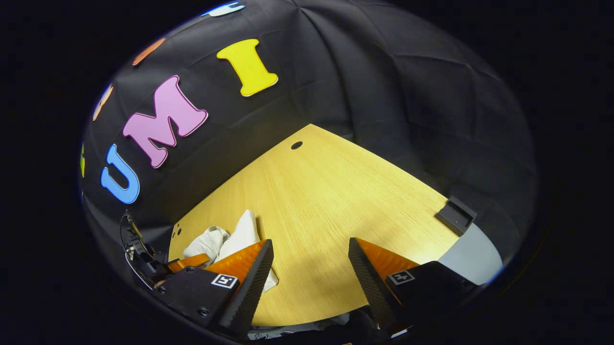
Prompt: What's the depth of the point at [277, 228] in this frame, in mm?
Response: About 357 millimetres

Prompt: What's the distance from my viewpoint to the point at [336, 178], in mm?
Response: About 389 millimetres

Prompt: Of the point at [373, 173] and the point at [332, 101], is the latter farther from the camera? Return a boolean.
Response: True

